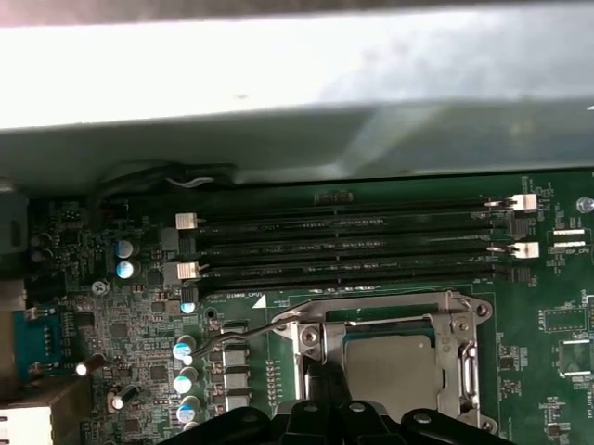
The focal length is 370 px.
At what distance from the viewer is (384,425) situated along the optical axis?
0.327 feet

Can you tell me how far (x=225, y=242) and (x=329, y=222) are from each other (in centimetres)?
4.8

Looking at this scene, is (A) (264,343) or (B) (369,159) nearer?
(B) (369,159)

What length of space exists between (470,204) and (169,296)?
0.144m

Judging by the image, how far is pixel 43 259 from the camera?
0.540 feet

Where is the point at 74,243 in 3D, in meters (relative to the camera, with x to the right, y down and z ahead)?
(-0.102, 0.007, 0.168)

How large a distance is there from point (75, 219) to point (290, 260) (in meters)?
0.101

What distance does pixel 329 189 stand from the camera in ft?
0.554

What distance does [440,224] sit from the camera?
0.167 metres

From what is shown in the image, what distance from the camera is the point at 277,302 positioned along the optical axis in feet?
0.557

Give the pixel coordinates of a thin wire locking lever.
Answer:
[238,335]

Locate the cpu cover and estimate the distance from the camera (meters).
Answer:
[467, 371], 0.166 meters

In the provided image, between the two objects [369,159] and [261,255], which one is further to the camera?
[261,255]

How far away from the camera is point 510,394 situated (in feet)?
0.568

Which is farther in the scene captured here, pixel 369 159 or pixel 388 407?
pixel 388 407

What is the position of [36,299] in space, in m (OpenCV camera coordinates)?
(-0.107, 0.030, 0.150)

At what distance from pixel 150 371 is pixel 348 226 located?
0.370 ft

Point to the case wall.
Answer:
(279, 140)

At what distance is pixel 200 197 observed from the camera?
0.550 ft

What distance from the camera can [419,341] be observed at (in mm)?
163
